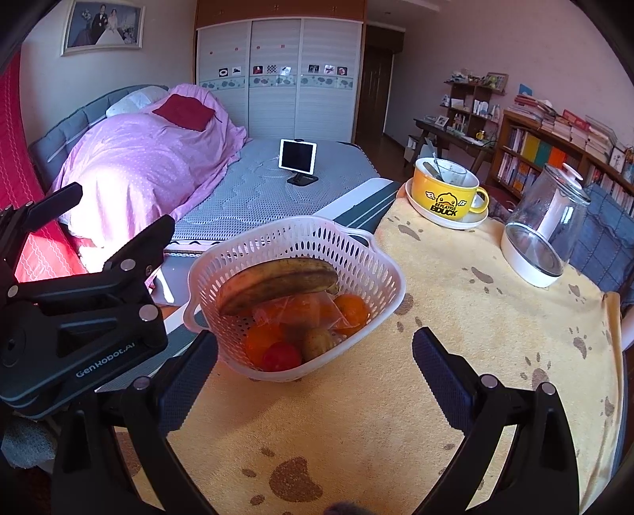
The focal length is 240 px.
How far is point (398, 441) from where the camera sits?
15.7 cm

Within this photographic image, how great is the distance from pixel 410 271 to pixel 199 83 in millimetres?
3914

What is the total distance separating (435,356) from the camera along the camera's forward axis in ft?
0.28

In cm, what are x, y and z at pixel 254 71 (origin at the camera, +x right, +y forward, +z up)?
(-84.6, 256.4, 265.0)

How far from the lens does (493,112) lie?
55.77 inches

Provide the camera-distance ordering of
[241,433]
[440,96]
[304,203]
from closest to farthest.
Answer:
[241,433] → [304,203] → [440,96]

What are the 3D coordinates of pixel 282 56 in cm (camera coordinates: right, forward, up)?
(-44.9, 243.6, 280.2)

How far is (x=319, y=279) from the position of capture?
180 mm

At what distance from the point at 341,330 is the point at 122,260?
0.17m

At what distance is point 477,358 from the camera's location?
8.32 inches

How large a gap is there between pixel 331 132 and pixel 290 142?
237.3cm

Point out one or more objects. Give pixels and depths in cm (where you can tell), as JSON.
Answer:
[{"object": "saucer", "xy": [467, 224], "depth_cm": 36.1}, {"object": "glass jar", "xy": [543, 234]}]

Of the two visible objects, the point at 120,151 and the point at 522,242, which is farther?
the point at 120,151

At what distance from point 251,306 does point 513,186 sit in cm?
191.8

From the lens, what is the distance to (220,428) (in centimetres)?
15.6

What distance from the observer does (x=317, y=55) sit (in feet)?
7.98

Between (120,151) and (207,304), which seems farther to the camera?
(120,151)

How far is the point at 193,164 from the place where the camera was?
3.578 feet
